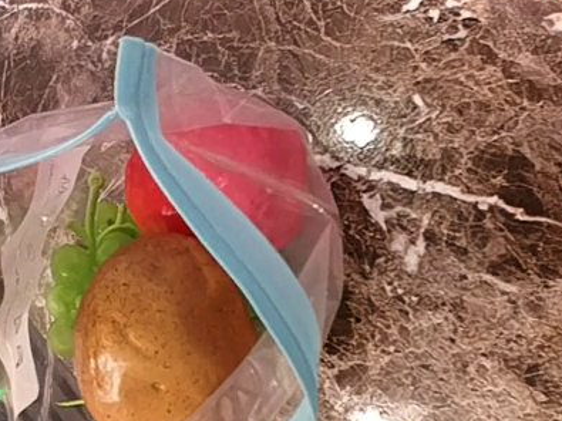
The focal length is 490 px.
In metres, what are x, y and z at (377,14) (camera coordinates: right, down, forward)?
(0.049, -0.103, 0.238)

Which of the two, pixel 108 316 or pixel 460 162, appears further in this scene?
pixel 460 162

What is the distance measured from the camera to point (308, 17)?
256mm

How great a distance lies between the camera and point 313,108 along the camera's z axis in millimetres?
247

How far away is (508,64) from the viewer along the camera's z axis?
0.20 m

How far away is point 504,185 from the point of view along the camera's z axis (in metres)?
0.20

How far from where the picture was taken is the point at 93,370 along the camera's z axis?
0.13 metres

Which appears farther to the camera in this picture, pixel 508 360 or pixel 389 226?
pixel 389 226

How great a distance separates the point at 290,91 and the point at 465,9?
10.1 centimetres

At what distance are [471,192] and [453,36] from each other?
7.9cm

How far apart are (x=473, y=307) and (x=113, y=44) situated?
0.952ft

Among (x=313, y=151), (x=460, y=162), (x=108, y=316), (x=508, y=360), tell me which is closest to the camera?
(x=108, y=316)

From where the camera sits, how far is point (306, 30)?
0.26m

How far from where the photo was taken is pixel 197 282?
0.14 m

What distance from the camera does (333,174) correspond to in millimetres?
238

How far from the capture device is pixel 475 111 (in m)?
0.21

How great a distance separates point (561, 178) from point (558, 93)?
0.04 meters

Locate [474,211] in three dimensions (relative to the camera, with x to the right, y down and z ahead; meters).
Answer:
(0.086, -0.001, 0.205)

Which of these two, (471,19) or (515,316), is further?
(471,19)

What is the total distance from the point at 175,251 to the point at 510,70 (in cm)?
17.0

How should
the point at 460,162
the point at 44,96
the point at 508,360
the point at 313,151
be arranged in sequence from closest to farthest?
the point at 508,360 < the point at 460,162 < the point at 313,151 < the point at 44,96

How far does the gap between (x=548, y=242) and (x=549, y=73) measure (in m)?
0.08

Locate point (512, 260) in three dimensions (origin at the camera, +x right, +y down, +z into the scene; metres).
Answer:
(0.101, 0.021, 0.195)
